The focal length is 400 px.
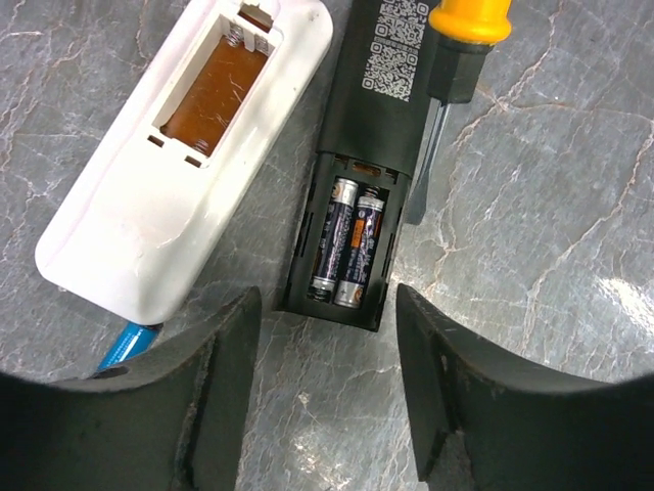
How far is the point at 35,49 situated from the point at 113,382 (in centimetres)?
14.0

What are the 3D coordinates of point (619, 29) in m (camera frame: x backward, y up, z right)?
(-0.189, 0.104, 0.137)

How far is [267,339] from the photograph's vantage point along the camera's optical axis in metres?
0.153

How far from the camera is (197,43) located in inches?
5.28

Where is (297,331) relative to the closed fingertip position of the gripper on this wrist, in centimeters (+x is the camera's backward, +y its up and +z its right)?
(-0.6, -1.4, -1.1)

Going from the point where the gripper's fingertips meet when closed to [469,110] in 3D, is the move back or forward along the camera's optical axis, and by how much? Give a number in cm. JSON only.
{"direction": "forward", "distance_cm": 2.4}

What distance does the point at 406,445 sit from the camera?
16.0 centimetres

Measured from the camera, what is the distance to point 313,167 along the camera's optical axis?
0.159 metres

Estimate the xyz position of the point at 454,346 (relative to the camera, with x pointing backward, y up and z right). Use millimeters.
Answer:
(-91, -23, 27)

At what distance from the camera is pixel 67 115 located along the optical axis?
0.473 feet

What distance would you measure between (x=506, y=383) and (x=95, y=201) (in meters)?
0.125

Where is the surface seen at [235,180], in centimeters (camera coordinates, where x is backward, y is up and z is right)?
(-13.6, 2.2, -3.3)

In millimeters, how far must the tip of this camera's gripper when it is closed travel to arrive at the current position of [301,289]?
10

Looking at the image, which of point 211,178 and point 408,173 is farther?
point 408,173

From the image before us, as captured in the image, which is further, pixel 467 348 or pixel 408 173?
pixel 408 173

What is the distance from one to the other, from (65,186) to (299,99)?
9.2 centimetres

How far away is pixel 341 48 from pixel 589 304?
153 mm

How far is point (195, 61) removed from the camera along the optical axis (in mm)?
137

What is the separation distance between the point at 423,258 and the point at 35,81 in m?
0.160

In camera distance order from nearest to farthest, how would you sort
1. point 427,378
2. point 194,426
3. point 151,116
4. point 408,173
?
point 194,426 → point 427,378 → point 151,116 → point 408,173

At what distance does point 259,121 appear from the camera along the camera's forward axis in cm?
13.8

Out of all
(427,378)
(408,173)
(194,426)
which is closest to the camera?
(194,426)

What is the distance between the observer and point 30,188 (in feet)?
0.461

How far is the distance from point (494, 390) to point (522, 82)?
163mm

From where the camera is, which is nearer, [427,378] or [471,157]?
[427,378]

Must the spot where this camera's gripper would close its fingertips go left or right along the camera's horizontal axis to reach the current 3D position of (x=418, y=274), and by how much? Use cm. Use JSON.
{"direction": "right", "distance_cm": 3.7}

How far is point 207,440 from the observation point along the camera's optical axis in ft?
0.285
